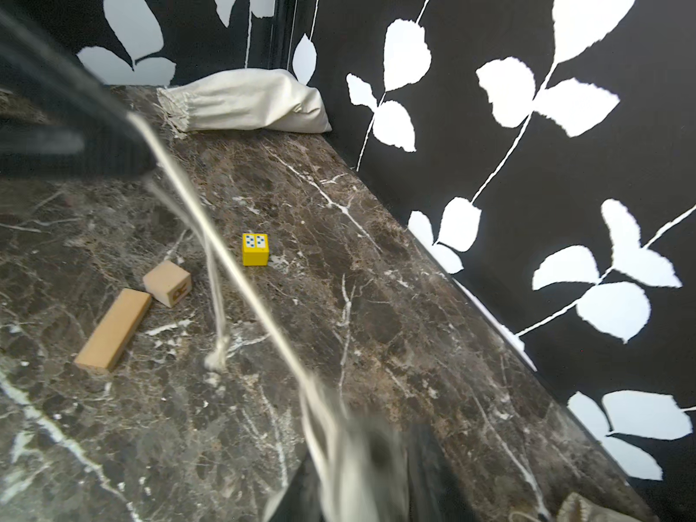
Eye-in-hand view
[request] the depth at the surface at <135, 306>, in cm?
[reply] Estimated at 30.9 centimeters.
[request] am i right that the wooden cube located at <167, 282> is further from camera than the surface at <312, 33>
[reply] no
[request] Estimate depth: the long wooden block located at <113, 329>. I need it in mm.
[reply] Maybe 291 millimeters.
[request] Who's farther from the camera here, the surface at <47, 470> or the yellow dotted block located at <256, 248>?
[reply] I'd go with the yellow dotted block located at <256, 248>.
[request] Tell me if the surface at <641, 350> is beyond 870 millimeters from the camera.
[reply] no
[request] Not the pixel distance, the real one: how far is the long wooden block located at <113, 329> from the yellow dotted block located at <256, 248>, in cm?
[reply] That's roughly 15.5 centimeters.
